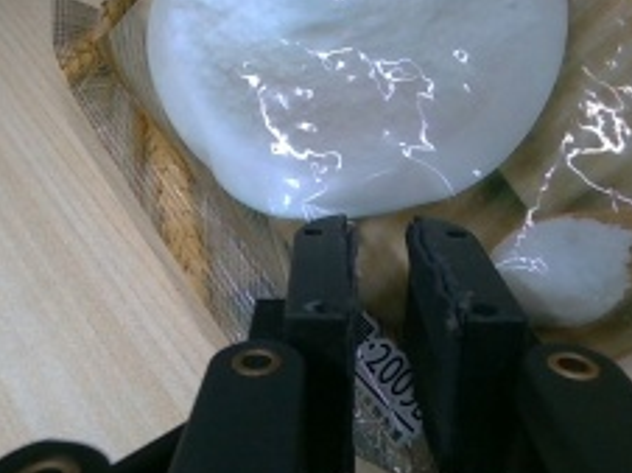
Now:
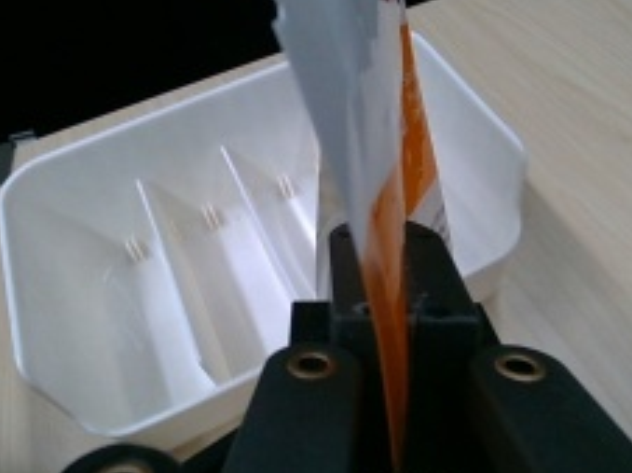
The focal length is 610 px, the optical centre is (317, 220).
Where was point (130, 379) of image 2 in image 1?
out of view
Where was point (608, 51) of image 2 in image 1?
out of view
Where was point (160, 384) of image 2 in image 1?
out of view
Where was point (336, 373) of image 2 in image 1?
on the gripper
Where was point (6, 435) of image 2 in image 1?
out of view
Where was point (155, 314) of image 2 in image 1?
out of view
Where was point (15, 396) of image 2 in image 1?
out of view
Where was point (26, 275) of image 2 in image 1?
out of view
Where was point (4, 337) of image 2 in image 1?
out of view
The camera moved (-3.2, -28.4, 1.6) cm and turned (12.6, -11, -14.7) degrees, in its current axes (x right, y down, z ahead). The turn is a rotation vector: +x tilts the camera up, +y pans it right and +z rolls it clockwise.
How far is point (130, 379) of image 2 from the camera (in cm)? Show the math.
Match in image 1: out of view, so can't triangulate
Depth: about 32.7 cm
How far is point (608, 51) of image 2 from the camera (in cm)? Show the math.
Match in image 1: out of view, so can't triangulate
Depth: about 44.4 cm
